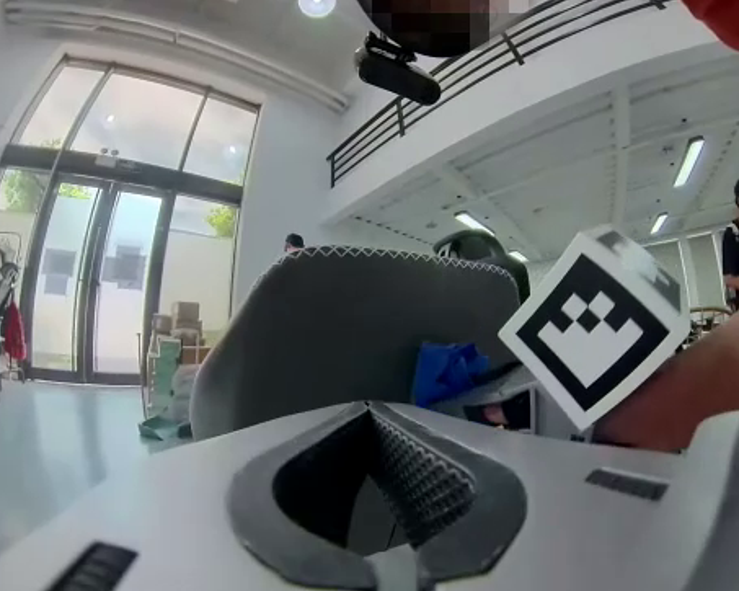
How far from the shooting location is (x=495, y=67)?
1.64m

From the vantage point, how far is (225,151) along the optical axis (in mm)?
2915

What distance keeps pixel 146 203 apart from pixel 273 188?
1.69m

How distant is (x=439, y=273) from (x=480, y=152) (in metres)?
2.93

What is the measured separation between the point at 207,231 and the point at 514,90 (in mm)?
3645

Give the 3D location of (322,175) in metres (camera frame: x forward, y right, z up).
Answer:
(3.664, -0.759, 1.928)

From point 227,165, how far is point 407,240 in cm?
348.4

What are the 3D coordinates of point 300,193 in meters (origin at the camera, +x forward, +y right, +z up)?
(3.402, -1.015, 1.510)

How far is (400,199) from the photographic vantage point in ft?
11.31

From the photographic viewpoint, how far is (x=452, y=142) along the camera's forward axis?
195.6 cm

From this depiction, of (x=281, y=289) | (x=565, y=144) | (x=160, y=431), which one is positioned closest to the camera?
(x=281, y=289)

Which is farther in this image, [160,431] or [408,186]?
[408,186]

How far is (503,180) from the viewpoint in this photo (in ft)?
9.36

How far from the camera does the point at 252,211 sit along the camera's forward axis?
2.93 meters

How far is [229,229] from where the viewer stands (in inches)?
116.63

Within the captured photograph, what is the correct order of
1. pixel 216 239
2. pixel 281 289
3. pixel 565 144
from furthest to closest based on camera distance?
pixel 216 239
pixel 565 144
pixel 281 289

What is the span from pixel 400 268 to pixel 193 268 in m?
3.30

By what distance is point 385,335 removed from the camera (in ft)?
0.66

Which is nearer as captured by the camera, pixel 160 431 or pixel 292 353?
pixel 292 353

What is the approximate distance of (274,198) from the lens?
3139 mm

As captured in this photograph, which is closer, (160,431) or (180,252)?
(160,431)

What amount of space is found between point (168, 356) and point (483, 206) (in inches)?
162.87

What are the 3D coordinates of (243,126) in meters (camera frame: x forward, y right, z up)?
(3.083, -1.945, 2.605)
